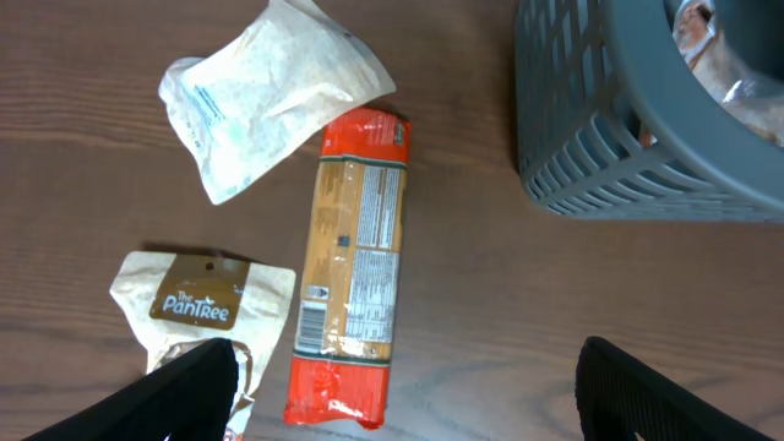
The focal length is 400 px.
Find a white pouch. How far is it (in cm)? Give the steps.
Location: (271, 91)
Opposite edges: (183, 143), (350, 33)
Apparent size = sqrt((350 - 183)^2 + (143 - 33)^2) = 200 px
Physical size: about 20.2 cm
Distance from the camera = focal length * physical size / apparent size = 400 * 20.2 / 200 = 40.4 cm
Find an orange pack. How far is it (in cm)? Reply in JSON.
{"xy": [355, 265], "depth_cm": 35.8}
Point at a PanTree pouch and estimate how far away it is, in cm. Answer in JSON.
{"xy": [201, 300], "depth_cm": 35.0}
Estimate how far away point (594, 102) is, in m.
0.189
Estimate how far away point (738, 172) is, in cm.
11.8
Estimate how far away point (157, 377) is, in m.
0.073
